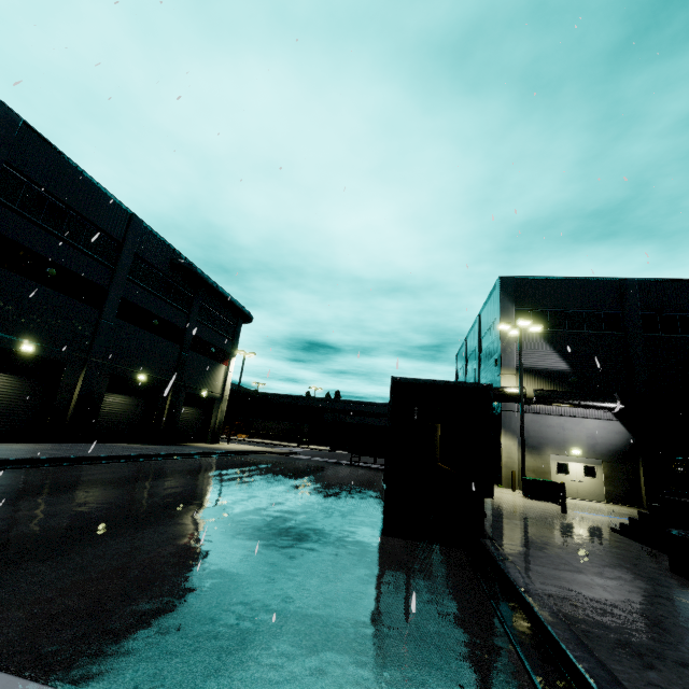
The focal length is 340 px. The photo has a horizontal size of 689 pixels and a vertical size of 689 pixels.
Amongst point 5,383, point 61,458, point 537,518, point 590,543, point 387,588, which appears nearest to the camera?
point 387,588

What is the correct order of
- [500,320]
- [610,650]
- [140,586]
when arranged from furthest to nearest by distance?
[500,320] > [140,586] > [610,650]

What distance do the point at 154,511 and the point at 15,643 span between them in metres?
5.49

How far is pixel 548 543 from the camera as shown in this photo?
861cm

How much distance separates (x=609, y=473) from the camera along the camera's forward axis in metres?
21.5

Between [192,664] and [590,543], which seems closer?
[192,664]

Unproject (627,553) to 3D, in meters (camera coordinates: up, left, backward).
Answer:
(-5.11, -6.90, -8.41)

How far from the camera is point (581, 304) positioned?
24.5 m

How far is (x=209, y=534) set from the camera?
23.7 feet

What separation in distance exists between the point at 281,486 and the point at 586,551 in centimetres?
1065

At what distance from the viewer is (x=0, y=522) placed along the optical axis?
6.54m

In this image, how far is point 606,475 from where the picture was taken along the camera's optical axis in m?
21.5

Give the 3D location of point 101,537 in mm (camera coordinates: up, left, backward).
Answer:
(-3558, 4470, -6344)

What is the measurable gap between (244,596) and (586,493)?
950 inches

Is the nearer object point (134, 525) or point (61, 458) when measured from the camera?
point (134, 525)

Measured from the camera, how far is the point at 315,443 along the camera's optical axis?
70250mm

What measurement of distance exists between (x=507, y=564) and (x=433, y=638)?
303 cm

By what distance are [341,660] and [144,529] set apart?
5.39 m

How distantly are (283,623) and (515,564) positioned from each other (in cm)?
466

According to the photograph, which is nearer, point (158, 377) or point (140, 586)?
point (140, 586)

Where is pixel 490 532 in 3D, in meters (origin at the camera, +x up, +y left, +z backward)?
(-4.95, -3.85, -9.09)

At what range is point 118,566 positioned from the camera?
5.22m

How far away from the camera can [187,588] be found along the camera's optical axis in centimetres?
479
